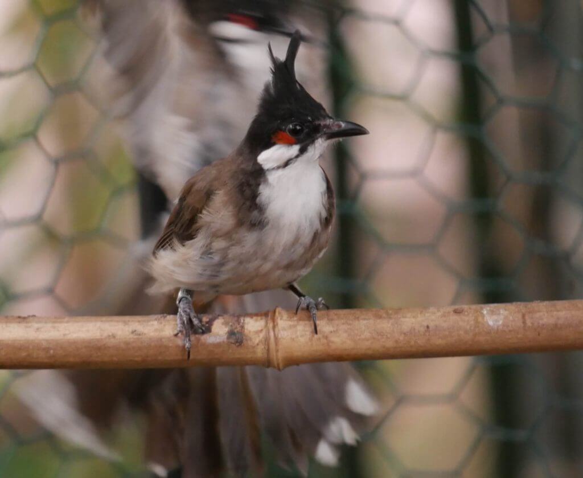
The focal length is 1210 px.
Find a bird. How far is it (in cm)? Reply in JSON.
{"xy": [254, 205], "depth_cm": 42.7}
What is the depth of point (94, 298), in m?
0.57
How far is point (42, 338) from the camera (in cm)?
38.0
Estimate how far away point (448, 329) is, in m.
0.38
